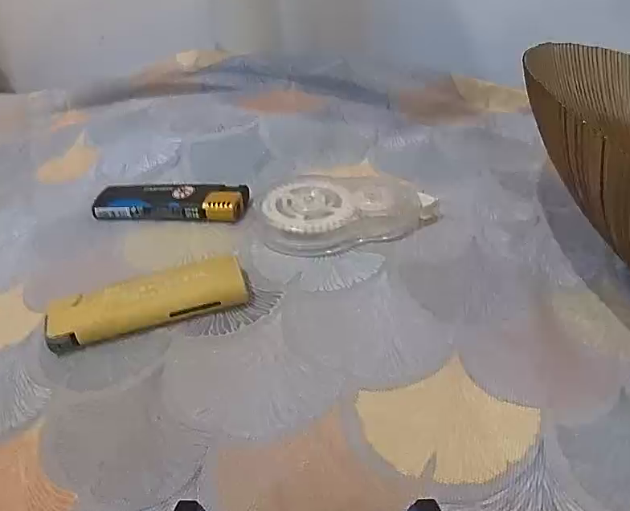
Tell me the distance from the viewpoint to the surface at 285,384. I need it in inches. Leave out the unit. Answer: 6.0
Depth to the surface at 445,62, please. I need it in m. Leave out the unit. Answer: 0.371
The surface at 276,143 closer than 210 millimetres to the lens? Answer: No.
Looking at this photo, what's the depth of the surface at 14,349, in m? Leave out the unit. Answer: 0.173
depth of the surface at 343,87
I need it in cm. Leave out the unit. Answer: 30.8
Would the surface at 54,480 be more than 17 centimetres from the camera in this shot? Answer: No.
